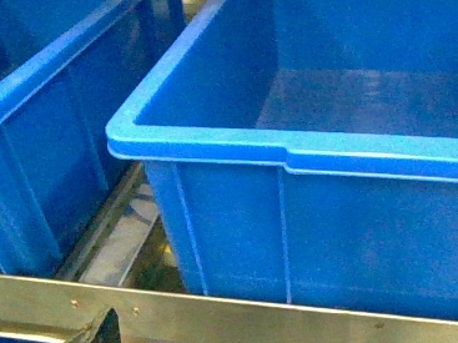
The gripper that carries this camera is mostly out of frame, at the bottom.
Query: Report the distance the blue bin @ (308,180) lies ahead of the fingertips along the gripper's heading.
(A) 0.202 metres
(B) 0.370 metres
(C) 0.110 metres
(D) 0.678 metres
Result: A
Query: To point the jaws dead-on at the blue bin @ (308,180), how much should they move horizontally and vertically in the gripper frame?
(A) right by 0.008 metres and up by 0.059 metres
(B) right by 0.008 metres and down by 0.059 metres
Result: B
